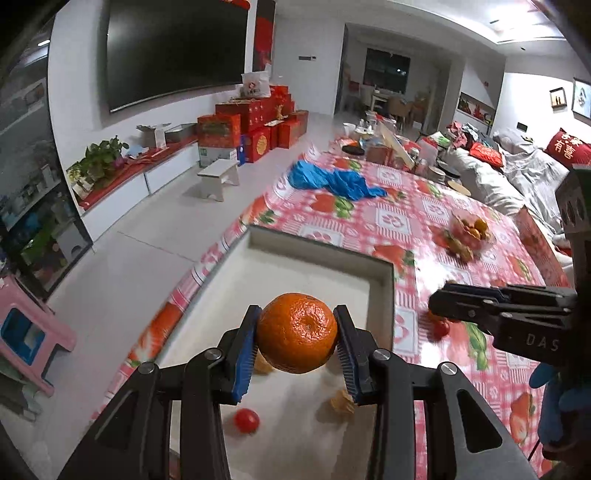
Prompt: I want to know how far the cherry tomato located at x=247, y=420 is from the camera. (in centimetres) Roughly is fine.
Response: about 15 cm

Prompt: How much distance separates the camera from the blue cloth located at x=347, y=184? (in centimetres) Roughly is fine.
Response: about 49 cm

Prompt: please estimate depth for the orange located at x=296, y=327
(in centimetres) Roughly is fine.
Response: about 9 cm

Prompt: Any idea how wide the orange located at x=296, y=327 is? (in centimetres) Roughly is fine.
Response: about 4 cm

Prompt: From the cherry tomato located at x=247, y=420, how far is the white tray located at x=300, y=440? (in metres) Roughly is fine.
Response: about 0.05 m

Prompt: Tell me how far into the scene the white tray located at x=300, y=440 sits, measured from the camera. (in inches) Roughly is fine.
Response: about 6 in

